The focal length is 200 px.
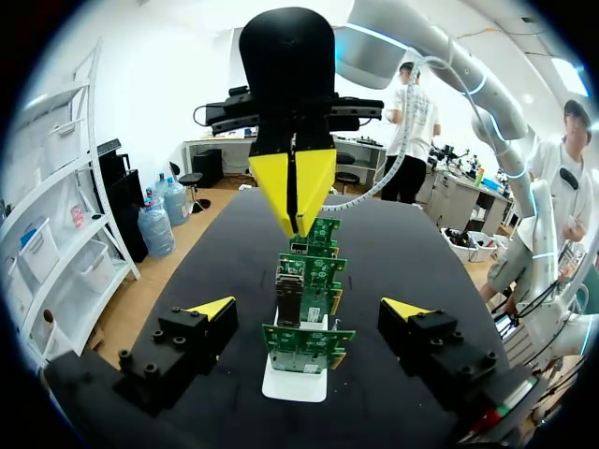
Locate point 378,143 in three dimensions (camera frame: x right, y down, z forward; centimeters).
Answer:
(95.0, -114.0, 234.1)

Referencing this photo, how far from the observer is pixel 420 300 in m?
0.319

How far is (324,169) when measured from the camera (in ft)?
0.298

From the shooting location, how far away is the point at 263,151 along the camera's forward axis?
0.330 ft

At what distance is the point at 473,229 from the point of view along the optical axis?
5.625 feet

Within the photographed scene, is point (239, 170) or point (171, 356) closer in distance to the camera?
point (171, 356)

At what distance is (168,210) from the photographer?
1.579 metres

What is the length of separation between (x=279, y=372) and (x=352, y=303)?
0.562ft

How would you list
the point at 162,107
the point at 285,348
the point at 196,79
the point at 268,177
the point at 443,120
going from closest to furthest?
the point at 268,177 < the point at 285,348 < the point at 162,107 < the point at 196,79 < the point at 443,120

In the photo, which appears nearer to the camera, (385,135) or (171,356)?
(171,356)

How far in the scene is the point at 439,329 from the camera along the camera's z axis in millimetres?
59

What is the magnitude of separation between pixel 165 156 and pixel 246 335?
2.404 meters

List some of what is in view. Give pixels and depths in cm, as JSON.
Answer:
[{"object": "white stand", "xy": [293, 382], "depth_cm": 19.4}]

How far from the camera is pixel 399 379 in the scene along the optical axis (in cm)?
19.6

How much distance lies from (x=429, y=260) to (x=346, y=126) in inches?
16.62

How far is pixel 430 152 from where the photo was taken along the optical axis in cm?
171.5

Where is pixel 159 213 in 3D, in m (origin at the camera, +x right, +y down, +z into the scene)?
(-1.145, -0.116, 1.209)

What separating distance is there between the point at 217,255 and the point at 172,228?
1714 mm
